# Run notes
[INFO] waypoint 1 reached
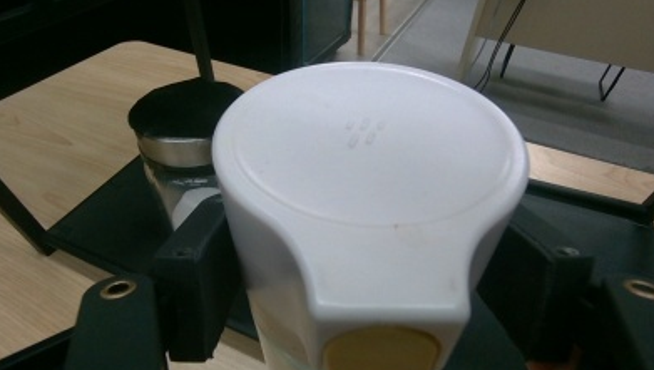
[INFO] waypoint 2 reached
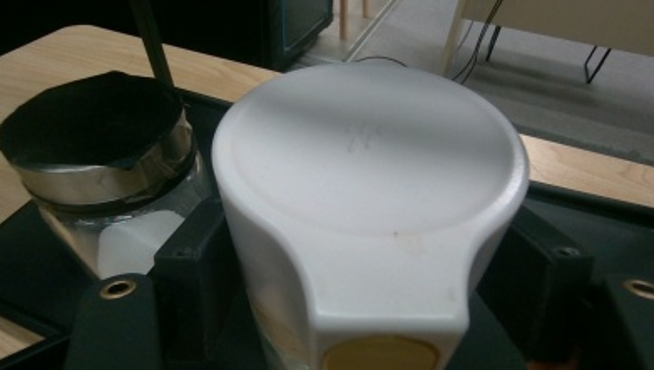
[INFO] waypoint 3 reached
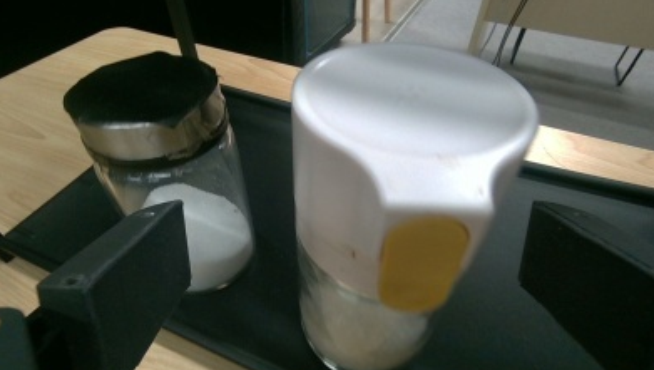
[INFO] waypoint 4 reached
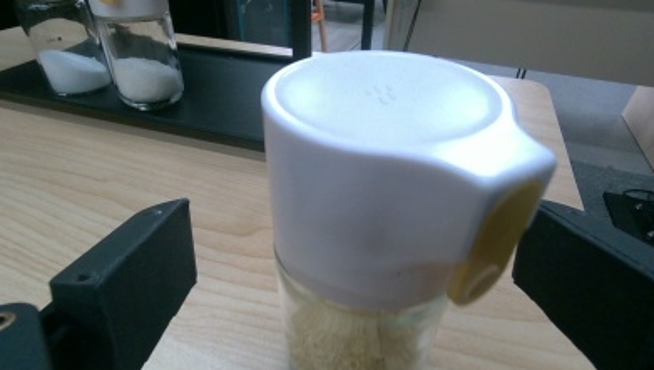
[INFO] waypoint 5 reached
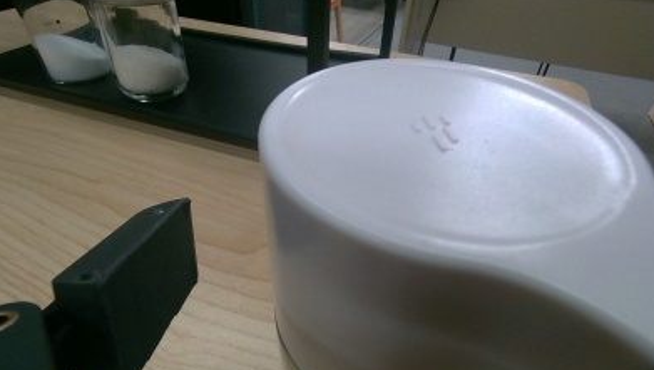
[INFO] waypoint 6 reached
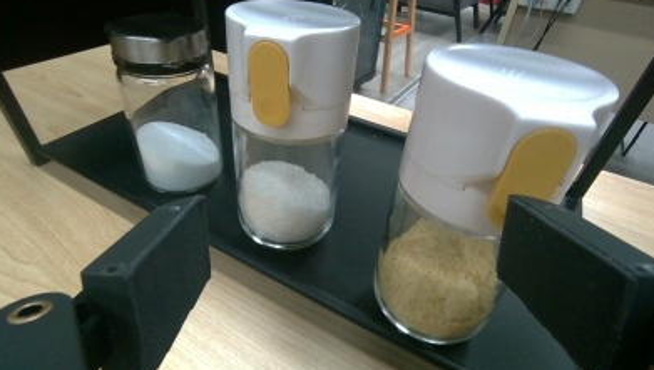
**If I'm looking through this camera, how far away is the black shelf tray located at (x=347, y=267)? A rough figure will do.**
About 21 cm

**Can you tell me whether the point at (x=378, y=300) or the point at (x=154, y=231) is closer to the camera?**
The point at (x=154, y=231)

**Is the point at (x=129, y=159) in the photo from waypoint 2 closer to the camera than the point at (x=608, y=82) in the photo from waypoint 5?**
Yes

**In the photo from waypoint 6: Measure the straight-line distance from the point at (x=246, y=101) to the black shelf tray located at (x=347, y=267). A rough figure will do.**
About 11 cm

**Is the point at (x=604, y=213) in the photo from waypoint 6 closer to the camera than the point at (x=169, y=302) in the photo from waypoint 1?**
No

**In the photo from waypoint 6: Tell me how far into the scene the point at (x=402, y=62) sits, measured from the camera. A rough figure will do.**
About 235 cm

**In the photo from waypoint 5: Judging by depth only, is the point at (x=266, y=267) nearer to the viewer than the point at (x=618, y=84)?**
Yes

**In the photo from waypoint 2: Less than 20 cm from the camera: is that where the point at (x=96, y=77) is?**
Yes

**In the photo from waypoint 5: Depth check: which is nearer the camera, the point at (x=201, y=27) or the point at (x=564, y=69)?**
The point at (x=201, y=27)

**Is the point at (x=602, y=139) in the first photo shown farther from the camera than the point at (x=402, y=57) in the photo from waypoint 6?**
No

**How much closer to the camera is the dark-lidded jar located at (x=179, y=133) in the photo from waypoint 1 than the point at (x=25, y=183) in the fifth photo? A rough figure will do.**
9 cm

